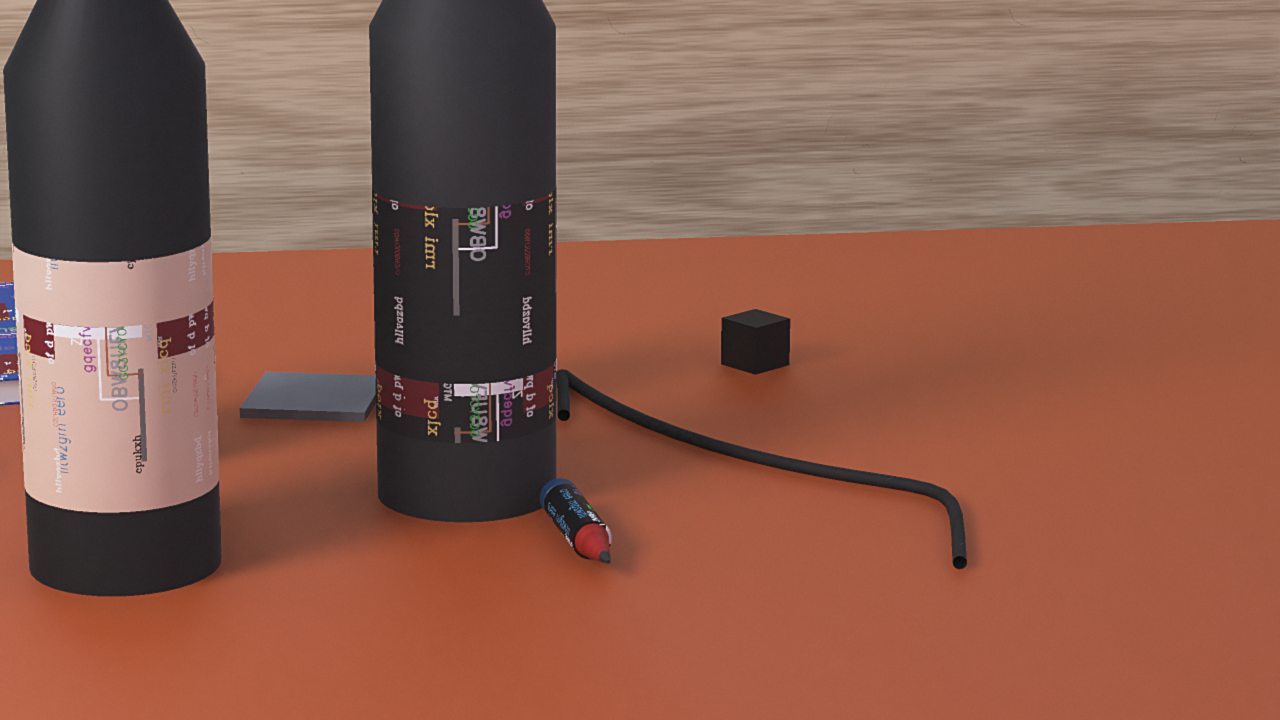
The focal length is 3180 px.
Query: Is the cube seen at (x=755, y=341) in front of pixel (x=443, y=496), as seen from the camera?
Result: no
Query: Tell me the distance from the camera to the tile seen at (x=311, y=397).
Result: Approximately 1.69 meters.
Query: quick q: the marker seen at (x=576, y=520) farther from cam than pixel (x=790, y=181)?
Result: no
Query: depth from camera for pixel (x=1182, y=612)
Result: 1.42 meters or so.
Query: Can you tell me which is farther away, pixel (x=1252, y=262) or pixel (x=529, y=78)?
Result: Pixel (x=1252, y=262) is deeper.
